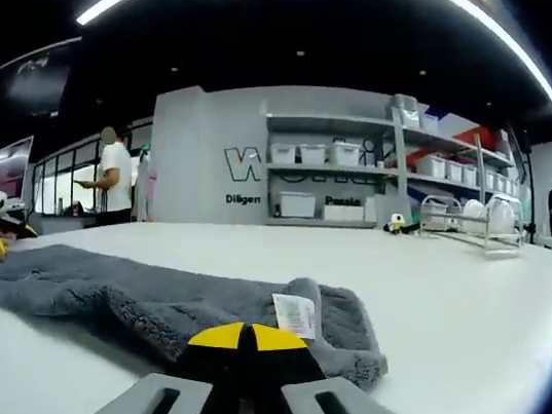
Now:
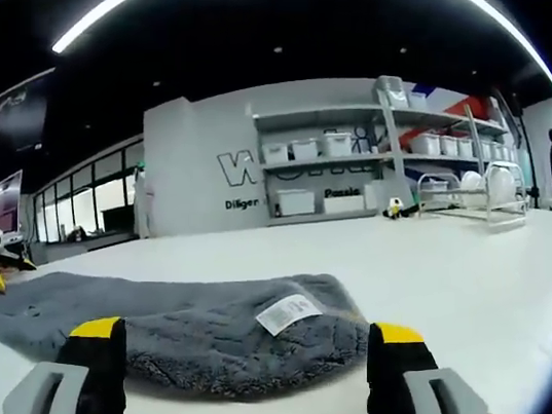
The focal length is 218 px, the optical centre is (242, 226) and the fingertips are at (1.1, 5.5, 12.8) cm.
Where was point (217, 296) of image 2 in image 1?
[228, 292]
